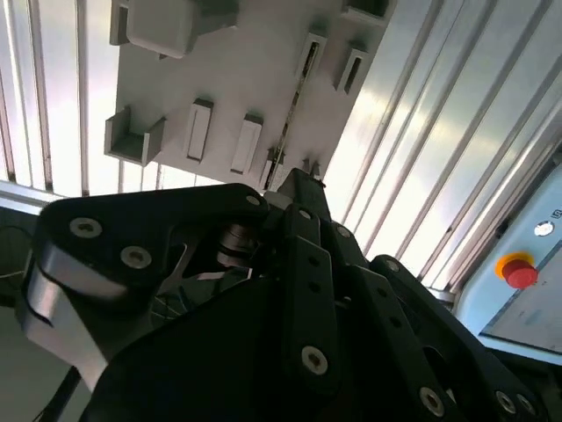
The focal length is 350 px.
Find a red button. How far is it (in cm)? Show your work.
Position in the image: (520, 274)
Endpoints: (514, 260), (526, 286)
Size in the image = √((526 − 514)² + (286 − 260)²) = 29 px
Physical size ≈ 2.8 cm
Depth = focal length × physical size / size in the image = 350 × 2.8 / 29 = 33.8 cm
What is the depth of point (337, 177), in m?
0.354
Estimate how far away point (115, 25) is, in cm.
24.9
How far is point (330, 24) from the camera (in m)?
0.276
